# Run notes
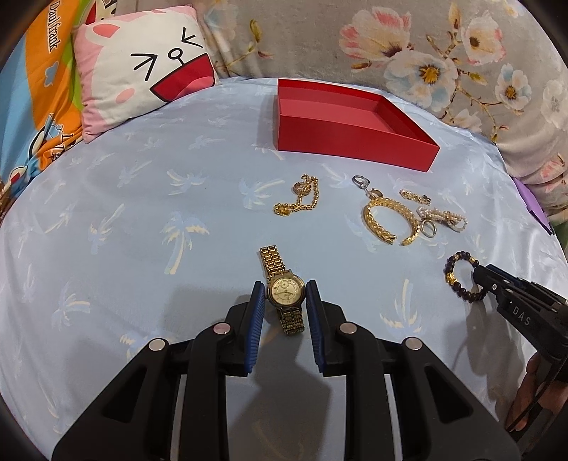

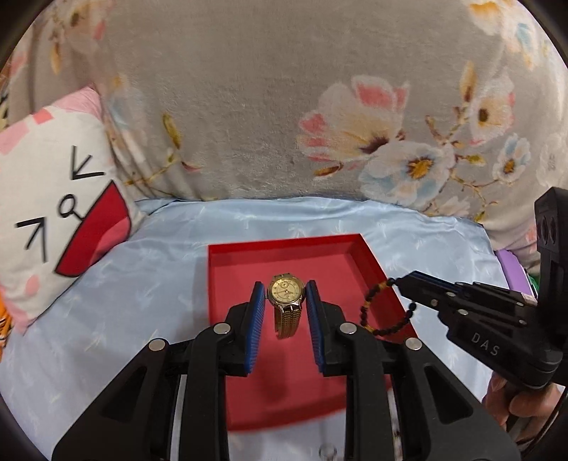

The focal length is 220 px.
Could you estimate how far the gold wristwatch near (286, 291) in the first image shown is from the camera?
I'd estimate 110 millimeters.

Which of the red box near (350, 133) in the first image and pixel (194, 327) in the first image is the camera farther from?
I'd go with the red box near (350, 133) in the first image.

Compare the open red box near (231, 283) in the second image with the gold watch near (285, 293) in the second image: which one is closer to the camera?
The gold watch, by the look of it.

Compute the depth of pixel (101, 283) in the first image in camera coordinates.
The camera is 120 millimeters from pixel (101, 283) in the first image.

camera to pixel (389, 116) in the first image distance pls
Around 378 millimeters.

